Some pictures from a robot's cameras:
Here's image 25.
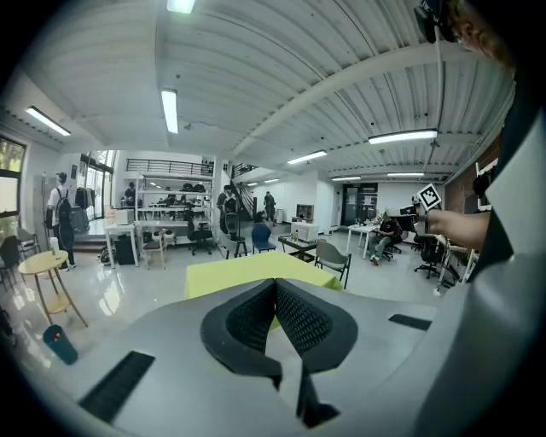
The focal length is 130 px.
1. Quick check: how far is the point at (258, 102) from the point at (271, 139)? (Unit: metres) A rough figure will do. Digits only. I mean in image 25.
1.6
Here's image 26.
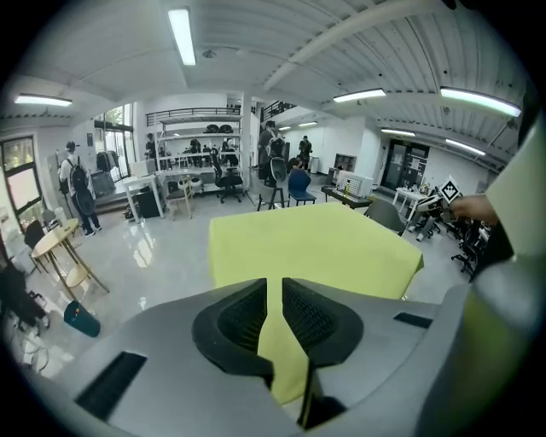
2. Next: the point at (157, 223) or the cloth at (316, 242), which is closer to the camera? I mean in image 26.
cloth at (316, 242)
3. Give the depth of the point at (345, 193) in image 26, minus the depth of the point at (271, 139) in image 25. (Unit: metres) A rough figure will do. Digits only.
-1.8
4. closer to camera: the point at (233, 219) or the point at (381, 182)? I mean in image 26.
point at (233, 219)
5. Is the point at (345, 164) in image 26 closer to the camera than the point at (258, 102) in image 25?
No.
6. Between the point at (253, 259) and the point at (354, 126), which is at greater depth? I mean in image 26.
point at (354, 126)
